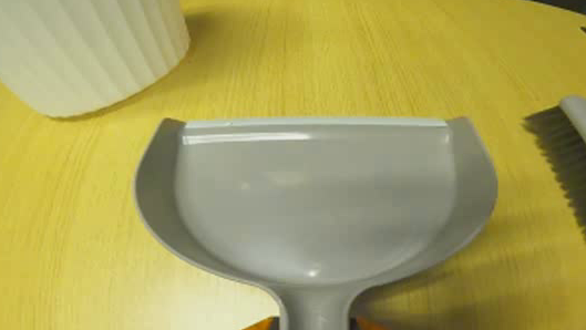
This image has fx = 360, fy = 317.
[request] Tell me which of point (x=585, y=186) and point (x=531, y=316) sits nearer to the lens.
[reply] point (x=531, y=316)
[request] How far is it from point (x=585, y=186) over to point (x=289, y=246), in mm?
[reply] 201
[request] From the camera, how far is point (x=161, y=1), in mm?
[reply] 227
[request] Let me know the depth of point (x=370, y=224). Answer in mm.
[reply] 163
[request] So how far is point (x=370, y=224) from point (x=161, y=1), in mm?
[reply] 229
